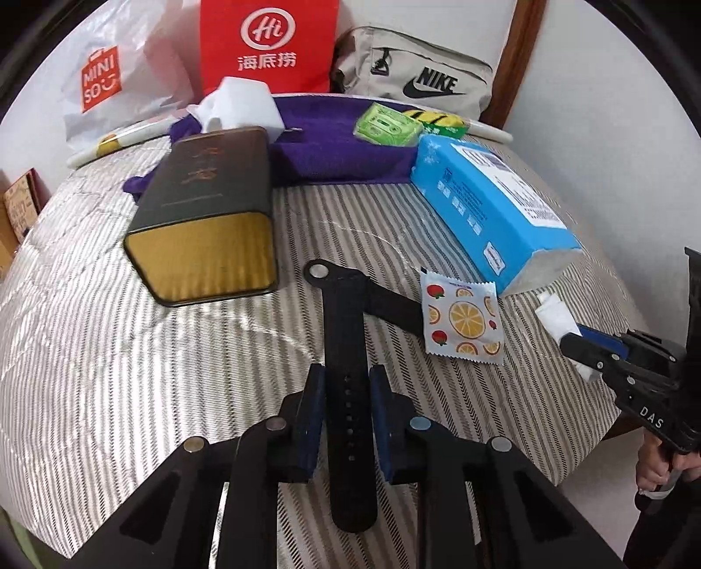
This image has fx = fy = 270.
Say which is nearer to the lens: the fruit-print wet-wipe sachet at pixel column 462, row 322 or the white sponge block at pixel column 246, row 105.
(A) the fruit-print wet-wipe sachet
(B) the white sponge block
A
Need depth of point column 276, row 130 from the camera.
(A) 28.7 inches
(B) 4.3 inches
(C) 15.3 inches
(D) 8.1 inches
D
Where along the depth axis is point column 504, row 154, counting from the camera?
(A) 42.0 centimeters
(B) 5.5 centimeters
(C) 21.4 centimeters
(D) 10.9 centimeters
A
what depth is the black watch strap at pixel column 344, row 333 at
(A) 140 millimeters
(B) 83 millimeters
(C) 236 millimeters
A
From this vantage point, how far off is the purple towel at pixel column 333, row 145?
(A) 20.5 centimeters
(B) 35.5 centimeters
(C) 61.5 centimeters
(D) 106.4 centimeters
A
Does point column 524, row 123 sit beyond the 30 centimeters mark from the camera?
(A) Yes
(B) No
A
